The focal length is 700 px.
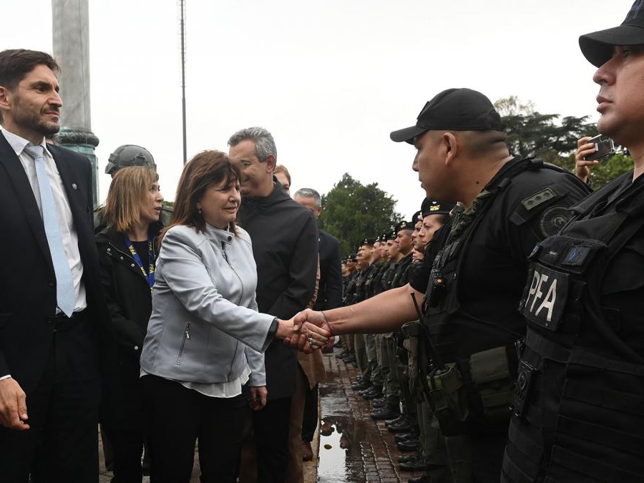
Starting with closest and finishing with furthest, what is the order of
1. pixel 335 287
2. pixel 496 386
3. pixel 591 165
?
pixel 496 386 < pixel 591 165 < pixel 335 287

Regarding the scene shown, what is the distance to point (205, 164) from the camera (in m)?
3.71

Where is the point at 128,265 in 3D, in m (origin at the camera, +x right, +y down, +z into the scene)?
(-1.20, 0.15, 4.40)

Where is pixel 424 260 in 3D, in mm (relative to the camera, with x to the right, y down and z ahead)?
(494, 90, 3337)

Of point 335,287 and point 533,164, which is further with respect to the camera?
point 335,287

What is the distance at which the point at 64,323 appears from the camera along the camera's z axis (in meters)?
3.16

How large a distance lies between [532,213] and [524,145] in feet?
182

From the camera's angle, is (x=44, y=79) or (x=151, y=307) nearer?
(x=44, y=79)

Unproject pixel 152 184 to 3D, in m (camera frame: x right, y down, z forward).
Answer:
(-1.12, -0.37, 4.66)

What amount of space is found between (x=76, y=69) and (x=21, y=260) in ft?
12.8

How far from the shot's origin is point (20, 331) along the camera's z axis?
9.83ft

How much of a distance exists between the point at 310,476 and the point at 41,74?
12.5 feet

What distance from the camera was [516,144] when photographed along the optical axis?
55.1 meters

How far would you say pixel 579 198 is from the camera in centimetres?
250

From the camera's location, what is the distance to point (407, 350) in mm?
3527

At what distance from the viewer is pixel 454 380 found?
104 inches

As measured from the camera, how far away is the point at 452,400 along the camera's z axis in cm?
263

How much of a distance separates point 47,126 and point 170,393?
4.52ft

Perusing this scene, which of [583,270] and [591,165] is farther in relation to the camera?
[591,165]

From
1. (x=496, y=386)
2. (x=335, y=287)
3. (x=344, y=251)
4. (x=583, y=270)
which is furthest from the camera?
(x=344, y=251)

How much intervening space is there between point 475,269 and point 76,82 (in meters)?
4.98

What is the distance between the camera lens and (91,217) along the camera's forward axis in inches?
140

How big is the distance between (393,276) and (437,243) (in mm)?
7027
